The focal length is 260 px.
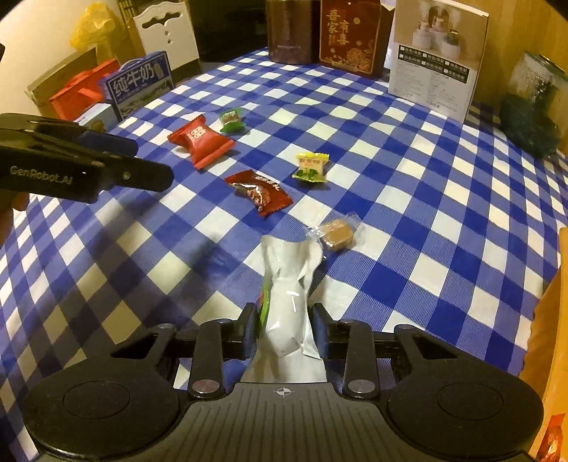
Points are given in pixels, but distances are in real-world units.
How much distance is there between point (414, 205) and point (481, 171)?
5.11 inches

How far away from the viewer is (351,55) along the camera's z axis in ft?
1.188

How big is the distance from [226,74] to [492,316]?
0.520 m

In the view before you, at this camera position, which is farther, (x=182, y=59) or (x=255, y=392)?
(x=182, y=59)

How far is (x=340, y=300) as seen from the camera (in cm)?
17.1

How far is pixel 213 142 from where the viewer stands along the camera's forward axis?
251mm

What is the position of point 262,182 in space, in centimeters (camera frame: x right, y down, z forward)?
(-1.8, -5.4, 22.5)

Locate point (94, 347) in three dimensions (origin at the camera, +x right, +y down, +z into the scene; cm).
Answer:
(-14.3, 7.7, 15.3)

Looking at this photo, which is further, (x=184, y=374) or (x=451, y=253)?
(x=451, y=253)

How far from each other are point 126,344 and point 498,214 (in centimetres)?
31.0

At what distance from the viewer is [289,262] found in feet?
0.502

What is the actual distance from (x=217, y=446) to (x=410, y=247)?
19.3cm

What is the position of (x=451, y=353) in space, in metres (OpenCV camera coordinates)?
(0.052, 0.033, 0.065)

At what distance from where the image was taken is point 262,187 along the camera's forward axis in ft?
0.723

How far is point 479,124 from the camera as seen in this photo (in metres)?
0.303

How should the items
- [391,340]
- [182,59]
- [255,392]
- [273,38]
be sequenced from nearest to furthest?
[255,392] < [391,340] < [273,38] < [182,59]

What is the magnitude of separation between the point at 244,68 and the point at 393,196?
1.274ft

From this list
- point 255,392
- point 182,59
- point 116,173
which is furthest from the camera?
point 182,59

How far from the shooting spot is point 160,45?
3.026 ft

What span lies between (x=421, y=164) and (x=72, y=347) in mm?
372

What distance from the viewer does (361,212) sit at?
0.215 m

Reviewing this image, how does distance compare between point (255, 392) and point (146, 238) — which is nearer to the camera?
point (255, 392)

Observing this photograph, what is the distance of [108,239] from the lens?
209 millimetres
